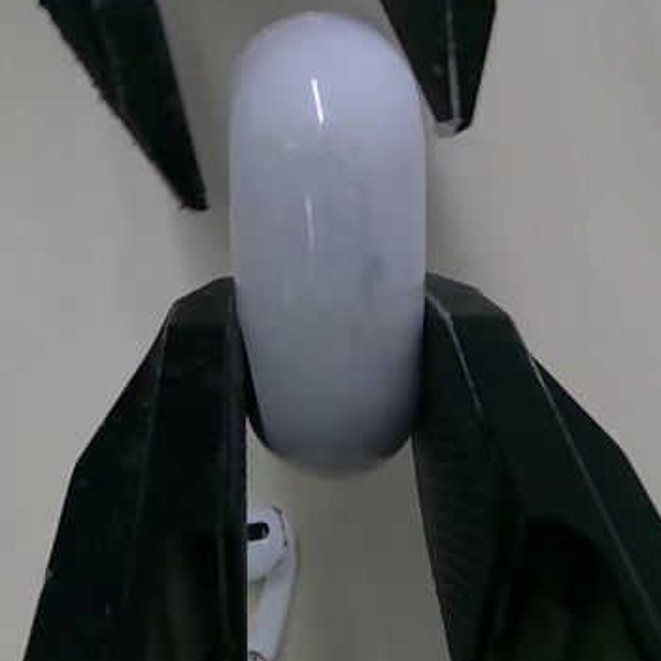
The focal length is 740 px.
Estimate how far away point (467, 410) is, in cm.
6.7
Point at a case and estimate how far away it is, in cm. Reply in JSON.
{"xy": [329, 238], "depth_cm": 7.4}
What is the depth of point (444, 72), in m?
0.103
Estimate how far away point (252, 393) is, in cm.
8.1
